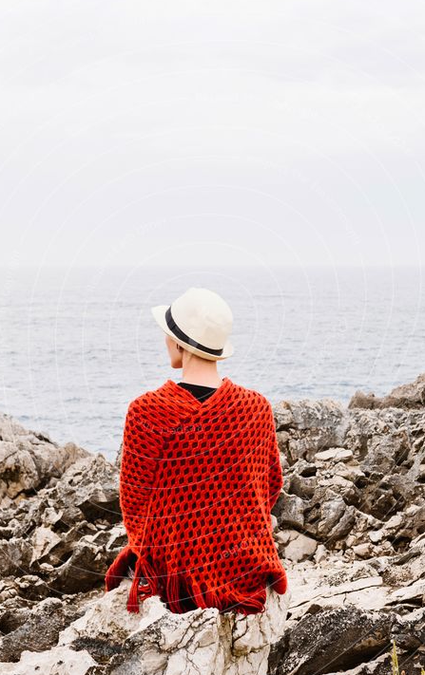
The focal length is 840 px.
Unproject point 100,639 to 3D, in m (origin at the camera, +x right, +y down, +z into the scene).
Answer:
(-0.58, 1.56, 4.27)

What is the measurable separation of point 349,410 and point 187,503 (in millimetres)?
5239

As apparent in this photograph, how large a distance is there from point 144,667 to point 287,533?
2.86m

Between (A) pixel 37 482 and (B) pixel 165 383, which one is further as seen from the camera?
(A) pixel 37 482

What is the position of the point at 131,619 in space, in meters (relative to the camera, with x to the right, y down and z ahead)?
(-0.41, 1.44, 4.25)

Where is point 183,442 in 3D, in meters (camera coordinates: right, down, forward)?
(-0.14, 0.50, 3.94)

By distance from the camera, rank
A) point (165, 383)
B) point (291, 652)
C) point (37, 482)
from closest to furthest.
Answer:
point (165, 383)
point (291, 652)
point (37, 482)

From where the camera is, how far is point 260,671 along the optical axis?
14.4 feet

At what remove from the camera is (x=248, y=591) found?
4.22 m

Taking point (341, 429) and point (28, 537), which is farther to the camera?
point (341, 429)

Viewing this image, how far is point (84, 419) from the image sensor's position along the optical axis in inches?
366

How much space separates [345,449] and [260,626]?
153 inches

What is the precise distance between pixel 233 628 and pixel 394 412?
17.4 feet

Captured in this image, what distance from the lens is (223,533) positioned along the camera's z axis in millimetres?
4103

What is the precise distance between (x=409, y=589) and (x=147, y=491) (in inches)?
96.6

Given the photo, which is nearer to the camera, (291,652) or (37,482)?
(291,652)

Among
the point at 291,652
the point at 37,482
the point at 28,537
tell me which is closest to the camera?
the point at 291,652

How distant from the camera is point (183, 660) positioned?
4106mm

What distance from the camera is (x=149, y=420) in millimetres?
3957

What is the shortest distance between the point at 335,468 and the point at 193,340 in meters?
3.98

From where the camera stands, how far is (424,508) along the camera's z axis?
6.77 m

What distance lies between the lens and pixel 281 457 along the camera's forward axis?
310 inches

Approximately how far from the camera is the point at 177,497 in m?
4.01
